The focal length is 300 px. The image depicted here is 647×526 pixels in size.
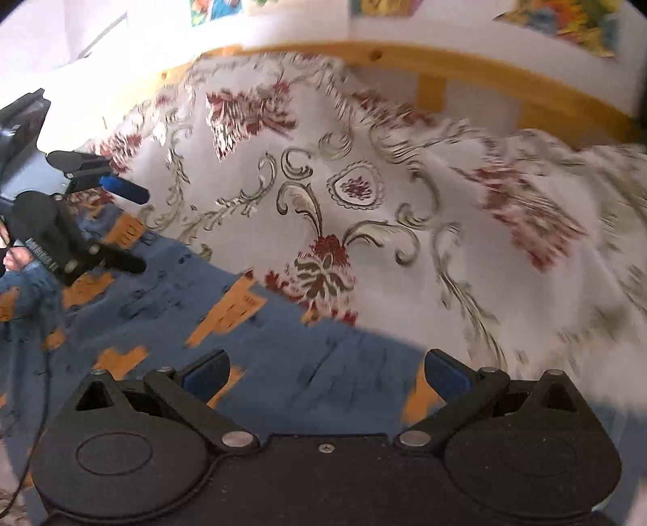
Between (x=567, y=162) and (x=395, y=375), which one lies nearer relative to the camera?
(x=395, y=375)

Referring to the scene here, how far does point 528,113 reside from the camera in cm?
36.4

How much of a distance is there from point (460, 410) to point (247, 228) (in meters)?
0.31

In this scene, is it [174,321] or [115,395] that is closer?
[115,395]

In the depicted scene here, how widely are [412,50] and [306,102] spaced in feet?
0.74

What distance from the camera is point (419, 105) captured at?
1.521ft

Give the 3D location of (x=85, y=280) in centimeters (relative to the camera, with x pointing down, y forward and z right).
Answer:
(0.2, 26.7, -27.8)

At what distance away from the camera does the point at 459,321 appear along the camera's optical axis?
23.7 centimetres

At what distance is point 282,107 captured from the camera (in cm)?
39.8

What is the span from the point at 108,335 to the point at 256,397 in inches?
6.43

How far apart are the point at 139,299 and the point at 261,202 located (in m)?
0.17

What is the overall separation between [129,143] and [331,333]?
43.8 centimetres

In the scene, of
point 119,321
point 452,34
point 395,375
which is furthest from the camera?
point 452,34

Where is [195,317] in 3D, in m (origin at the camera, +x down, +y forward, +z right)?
(0.035, 0.258, -0.121)

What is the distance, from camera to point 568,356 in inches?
7.00

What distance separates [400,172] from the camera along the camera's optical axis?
29.2 centimetres

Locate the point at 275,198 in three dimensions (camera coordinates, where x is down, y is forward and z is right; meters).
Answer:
(-0.090, 0.330, -0.058)

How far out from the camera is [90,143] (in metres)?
0.36

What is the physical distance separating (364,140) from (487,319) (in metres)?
0.23

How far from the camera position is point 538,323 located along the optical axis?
0.669ft

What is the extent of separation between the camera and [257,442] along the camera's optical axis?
0.06 m

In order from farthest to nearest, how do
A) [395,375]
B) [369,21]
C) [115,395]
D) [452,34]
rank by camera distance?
[369,21] → [452,34] → [395,375] → [115,395]

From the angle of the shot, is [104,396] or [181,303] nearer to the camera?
[104,396]
